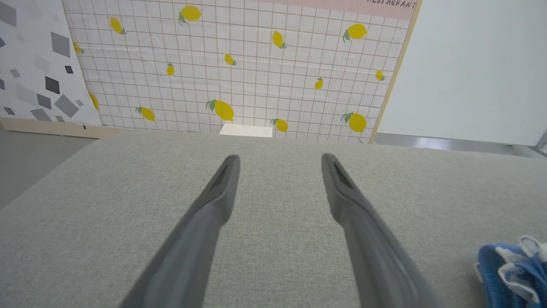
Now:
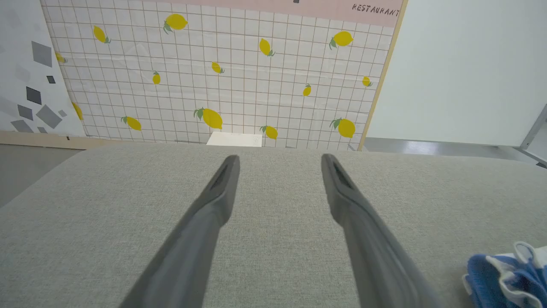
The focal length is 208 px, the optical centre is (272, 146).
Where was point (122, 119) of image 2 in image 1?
[137, 109]
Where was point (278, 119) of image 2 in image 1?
[289, 112]
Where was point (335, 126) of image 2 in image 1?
[346, 121]
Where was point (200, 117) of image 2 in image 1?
[212, 109]
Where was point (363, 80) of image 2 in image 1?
[376, 74]
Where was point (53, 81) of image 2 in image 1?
[71, 71]
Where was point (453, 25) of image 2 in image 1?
[471, 19]
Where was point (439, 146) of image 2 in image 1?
[452, 142]
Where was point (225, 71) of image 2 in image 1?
[237, 63]
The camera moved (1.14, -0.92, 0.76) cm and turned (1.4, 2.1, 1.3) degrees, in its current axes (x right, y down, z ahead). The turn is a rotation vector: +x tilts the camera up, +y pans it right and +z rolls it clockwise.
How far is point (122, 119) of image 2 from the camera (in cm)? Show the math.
In image 1: (137, 109)
Lens distortion: small
Without the rotation = (137, 109) rotated by (-1.4, -2.1, -1.3) degrees = (126, 117)
Shift in x = 126 − 122 = 4 px, too small to triangulate
Depth by eye ≈ 86.9 cm
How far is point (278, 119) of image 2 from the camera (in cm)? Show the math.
In image 1: (289, 112)
Lens distortion: small
Without the rotation = (289, 112) rotated by (-1.4, -2.1, -1.3) degrees = (281, 117)
Shift in x = 281 − 278 = 3 px, too small to triangulate
Depth by eye ≈ 88.9 cm
